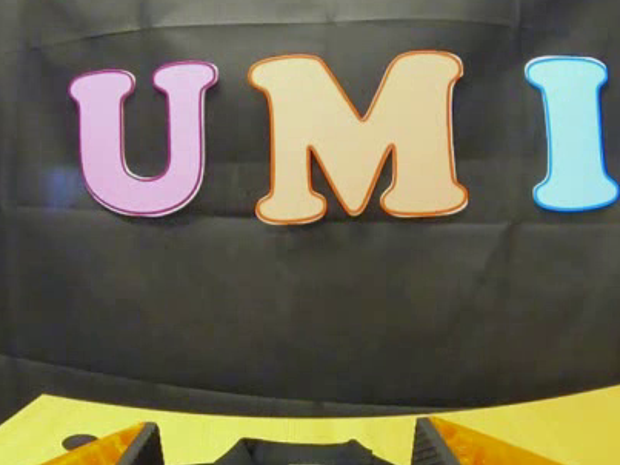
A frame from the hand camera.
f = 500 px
Along the viewing direction, how far away is point (230, 30)? A rough figure will do.
0.75 meters
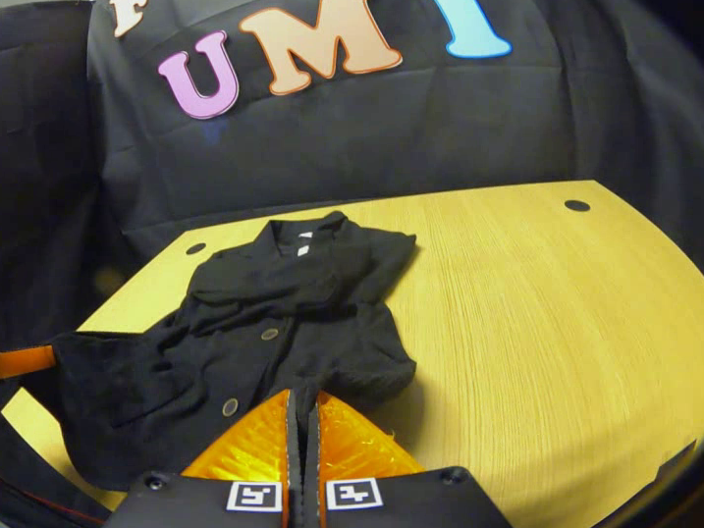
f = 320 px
Along the viewing direction, how far away is point (131, 192)? A rough figure will do.
1.04 meters
